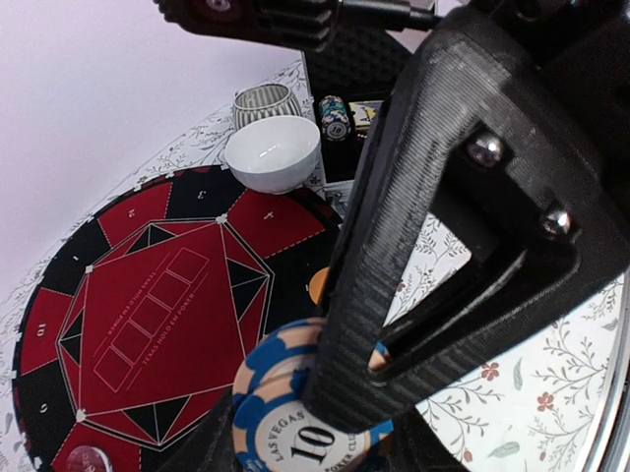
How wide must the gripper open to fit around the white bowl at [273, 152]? It measures about 11.6 cm.
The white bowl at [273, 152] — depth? It's roughly 42.5 cm from the lens.
